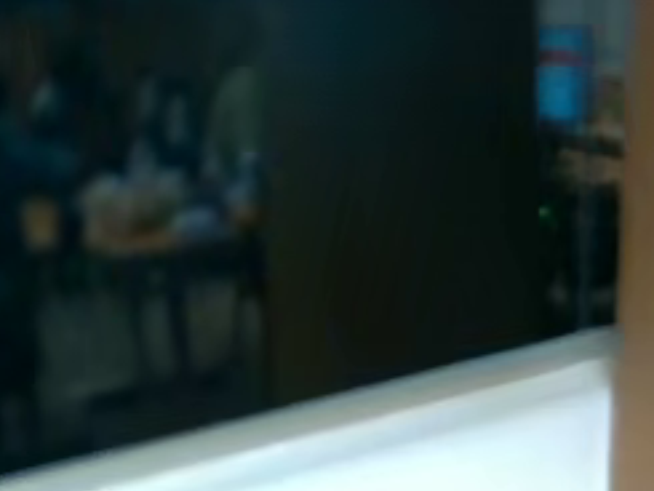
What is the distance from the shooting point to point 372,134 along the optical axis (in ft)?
2.40

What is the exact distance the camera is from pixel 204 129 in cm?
69.8

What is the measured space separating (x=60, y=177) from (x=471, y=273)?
0.36 meters

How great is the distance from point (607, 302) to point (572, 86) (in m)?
0.18

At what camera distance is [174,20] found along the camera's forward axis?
2.221 ft

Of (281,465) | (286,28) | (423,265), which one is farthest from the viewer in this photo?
(423,265)

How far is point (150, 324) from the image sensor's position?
2.335 feet

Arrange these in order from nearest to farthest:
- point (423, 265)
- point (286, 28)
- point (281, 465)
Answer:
point (281, 465) < point (286, 28) < point (423, 265)

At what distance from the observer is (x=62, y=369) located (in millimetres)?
697

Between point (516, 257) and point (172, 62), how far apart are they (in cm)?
34.7

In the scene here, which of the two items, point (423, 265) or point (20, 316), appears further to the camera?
point (423, 265)

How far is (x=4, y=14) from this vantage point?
64.7cm

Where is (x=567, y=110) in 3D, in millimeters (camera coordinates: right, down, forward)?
(202, -113, 754)

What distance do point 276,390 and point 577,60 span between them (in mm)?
377

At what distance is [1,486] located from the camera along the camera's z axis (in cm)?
59.8

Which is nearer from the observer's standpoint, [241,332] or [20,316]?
[20,316]

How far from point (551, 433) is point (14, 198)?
1.564ft

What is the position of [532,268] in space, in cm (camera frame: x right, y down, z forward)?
(18.5, 2.1, 79.8)

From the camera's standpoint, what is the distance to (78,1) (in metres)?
0.66

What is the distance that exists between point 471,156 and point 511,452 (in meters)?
0.25

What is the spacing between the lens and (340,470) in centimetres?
65.8

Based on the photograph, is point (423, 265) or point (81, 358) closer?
point (81, 358)

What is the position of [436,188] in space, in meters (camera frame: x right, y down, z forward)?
(0.092, -0.049, 0.757)
